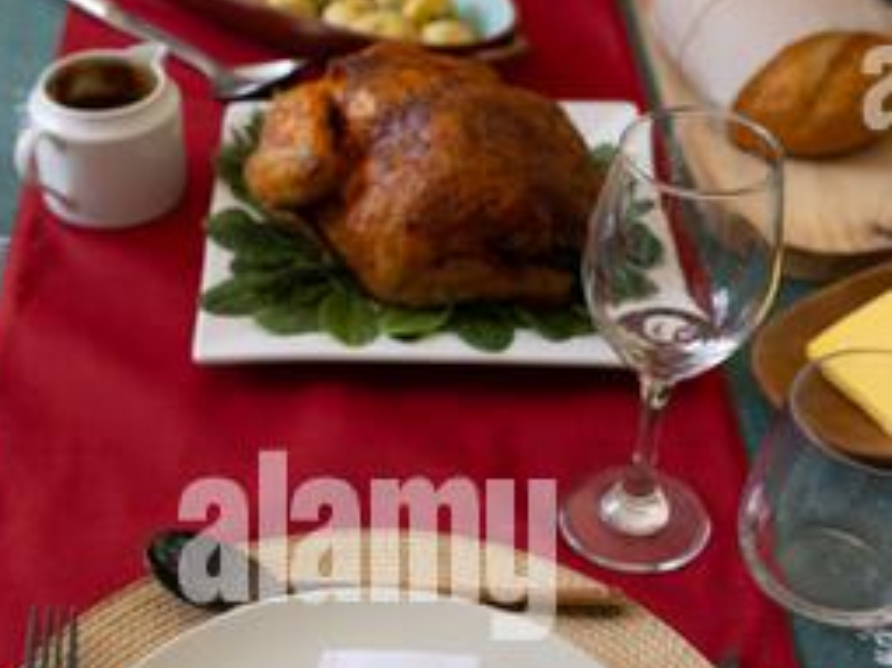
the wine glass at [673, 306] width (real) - 0.080 meters
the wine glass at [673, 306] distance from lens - 1.013 meters
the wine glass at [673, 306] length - 0.210 meters
